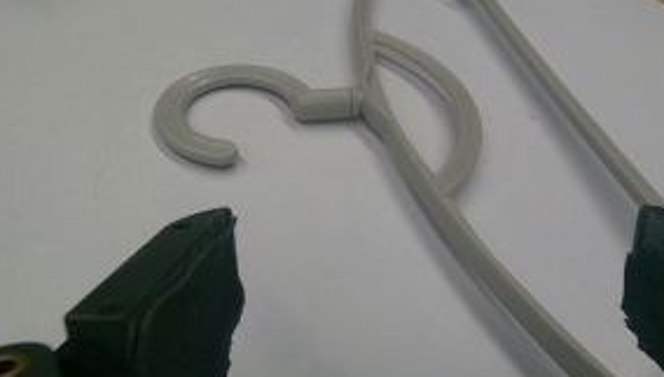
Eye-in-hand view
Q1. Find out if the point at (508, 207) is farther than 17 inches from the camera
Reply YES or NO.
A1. NO

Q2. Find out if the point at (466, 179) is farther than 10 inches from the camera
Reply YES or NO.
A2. NO

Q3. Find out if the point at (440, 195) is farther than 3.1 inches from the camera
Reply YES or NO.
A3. YES

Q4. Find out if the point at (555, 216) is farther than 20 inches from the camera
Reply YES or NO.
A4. NO

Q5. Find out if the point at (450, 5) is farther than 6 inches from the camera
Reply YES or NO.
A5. YES

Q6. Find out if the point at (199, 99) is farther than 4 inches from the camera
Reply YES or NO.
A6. YES

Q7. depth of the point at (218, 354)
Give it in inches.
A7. It's roughly 3.4 inches from the lens.

